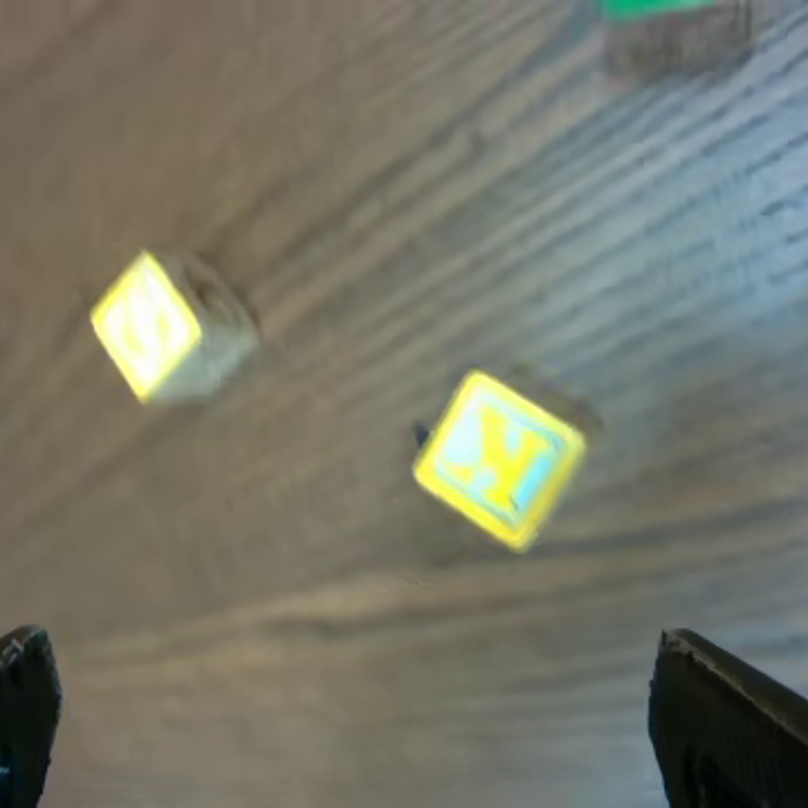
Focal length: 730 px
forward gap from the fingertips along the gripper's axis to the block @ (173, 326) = 0.124 metres
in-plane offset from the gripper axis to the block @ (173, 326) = Left: 0.051 metres; up: 0.005 metres
